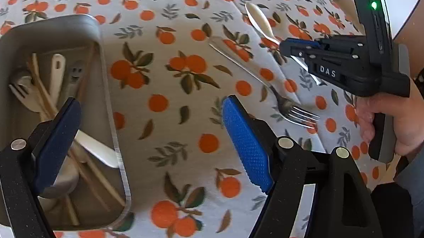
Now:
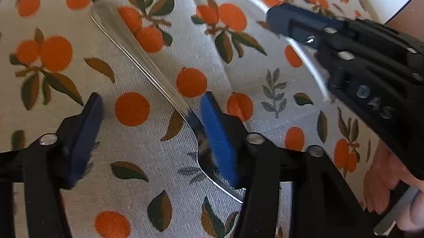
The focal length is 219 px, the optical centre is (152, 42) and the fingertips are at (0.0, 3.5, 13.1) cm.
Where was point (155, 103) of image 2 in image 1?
[253, 84]
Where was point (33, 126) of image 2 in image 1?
[193, 102]
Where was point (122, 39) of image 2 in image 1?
[230, 55]
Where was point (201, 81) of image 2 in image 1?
[271, 74]
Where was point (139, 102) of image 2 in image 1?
[246, 84]
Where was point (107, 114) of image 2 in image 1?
[233, 91]
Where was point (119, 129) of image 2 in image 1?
[240, 97]
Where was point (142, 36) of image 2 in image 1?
[238, 53]
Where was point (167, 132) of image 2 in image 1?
[261, 97]
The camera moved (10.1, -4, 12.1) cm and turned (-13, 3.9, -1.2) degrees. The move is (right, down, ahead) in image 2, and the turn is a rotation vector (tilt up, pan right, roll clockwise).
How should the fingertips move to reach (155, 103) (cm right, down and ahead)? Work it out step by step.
In image 1: (253, 84)
Lens distortion: too large to triangulate
Depth by eye ≈ 12.9 cm
Right of the camera ≈ 0.2 cm
Down from the camera ≈ 3.8 cm
Offset = (right, down, depth) - fingertips = (0.2, 3.8, 12.9) - (0.0, 3.5, 13.1) = (0.2, 0.3, -0.2) cm
Would the fingertips close on that exact spot? yes
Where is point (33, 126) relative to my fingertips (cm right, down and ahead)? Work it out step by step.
In image 1: (193, 102)
Lens distortion: too large to triangulate
Depth by eye ≈ 11.3 cm
Right of the camera ≈ -7.3 cm
Down from the camera ≈ 5.2 cm
Offset = (right, down, depth) - fingertips = (-7.3, 5.2, 11.3) - (0.0, 3.5, 13.1) = (-7.3, 1.7, -1.8) cm
Would the fingertips close on that exact spot? no
